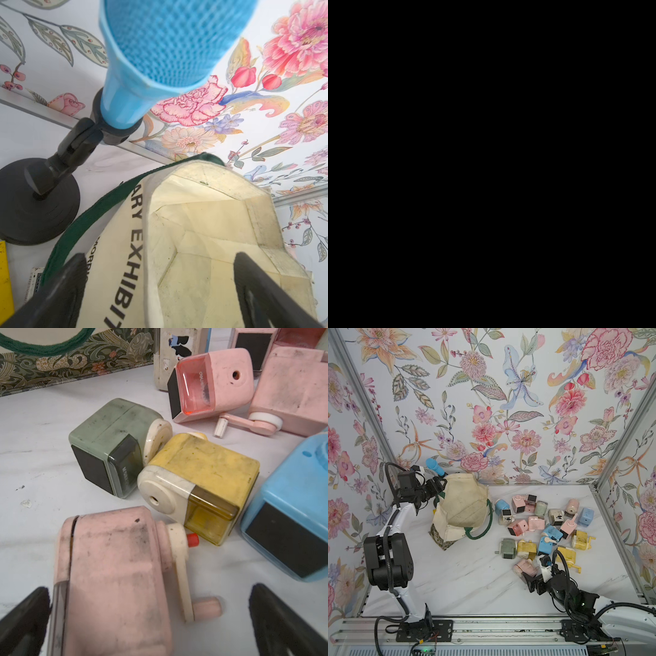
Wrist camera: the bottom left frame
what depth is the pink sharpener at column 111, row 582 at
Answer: approx. 0.105 meters
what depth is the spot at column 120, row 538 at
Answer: approx. 0.118 meters
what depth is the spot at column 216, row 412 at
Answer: approx. 0.230 meters
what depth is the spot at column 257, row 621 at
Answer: approx. 0.095 meters
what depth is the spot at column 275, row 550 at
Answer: approx. 0.150 meters
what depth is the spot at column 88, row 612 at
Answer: approx. 0.097 meters
